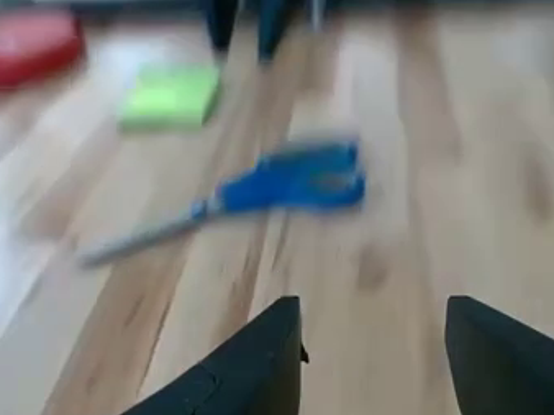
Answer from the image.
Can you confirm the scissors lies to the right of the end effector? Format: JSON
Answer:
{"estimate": false}
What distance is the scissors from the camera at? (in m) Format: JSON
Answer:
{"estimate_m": 0.349}
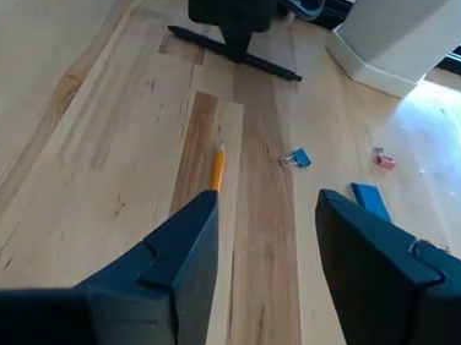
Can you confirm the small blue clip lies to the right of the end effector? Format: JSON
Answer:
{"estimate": true}
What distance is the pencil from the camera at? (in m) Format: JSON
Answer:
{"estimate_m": 0.289}
